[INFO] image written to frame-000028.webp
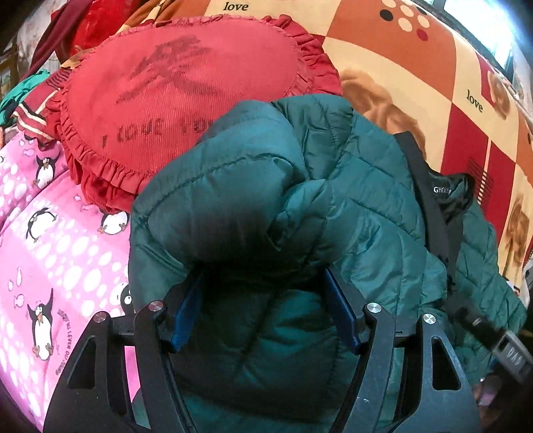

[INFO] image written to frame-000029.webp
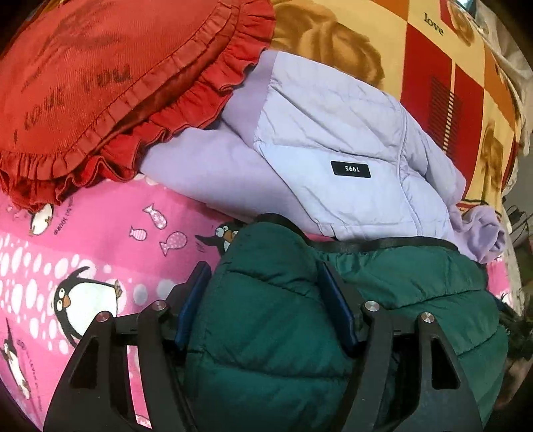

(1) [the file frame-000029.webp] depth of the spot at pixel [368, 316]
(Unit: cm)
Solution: 6.9 centimetres.
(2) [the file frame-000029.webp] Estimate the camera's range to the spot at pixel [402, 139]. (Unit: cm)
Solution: 20.1 centimetres.
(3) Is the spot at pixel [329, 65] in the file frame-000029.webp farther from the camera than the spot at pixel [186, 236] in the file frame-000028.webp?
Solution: Yes.
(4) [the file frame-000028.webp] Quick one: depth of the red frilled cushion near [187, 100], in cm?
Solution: 17.6 centimetres.
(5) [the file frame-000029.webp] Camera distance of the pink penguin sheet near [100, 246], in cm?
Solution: 10.4 centimetres.
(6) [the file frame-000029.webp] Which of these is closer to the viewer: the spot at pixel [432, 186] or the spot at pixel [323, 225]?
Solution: The spot at pixel [323, 225].
